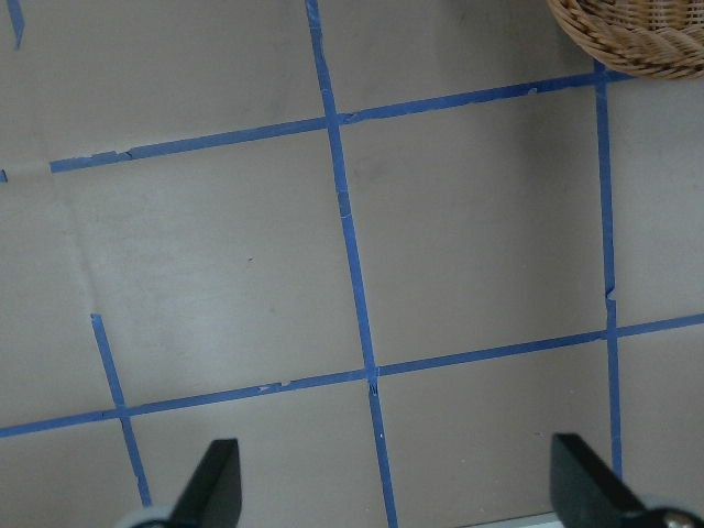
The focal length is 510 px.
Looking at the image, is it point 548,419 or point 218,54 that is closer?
point 218,54

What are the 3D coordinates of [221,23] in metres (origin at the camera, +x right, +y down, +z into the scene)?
(-0.108, -0.199, 0.418)

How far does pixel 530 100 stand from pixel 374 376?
28.8 cm

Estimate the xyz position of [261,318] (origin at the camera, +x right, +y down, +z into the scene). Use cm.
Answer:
(-8.6, 4.9, 47.6)

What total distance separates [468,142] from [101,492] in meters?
0.49

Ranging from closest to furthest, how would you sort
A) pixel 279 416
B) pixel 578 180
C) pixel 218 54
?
pixel 218 54, pixel 578 180, pixel 279 416

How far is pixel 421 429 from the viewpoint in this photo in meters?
0.51

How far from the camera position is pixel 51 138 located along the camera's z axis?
1.421 feet

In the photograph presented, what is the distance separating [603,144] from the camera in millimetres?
450

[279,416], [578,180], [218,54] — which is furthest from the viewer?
[279,416]

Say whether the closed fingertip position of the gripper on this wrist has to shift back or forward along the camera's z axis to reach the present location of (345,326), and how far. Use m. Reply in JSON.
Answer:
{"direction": "forward", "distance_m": 0.320}

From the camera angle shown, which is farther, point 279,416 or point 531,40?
point 279,416

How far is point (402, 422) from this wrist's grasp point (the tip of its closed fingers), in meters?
0.36

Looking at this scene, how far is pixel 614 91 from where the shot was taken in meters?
0.44

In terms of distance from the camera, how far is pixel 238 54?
1.390 ft

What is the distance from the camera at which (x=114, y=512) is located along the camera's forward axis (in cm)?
51.4

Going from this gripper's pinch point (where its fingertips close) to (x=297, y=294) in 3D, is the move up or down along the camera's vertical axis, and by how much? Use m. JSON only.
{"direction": "up", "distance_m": 0.032}

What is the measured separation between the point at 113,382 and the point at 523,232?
0.41 m

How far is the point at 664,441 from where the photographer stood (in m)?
0.52

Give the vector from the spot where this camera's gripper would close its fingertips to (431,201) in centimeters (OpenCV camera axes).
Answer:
(5.8, -11.5, 29.6)

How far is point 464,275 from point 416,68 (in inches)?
7.37

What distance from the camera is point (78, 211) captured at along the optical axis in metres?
0.45

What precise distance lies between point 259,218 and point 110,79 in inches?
6.55

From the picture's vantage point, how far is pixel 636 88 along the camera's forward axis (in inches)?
17.31

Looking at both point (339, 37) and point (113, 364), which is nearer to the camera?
point (339, 37)

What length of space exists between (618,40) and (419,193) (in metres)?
0.19

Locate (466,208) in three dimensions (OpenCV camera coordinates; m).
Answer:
(0.102, -0.052, 0.459)
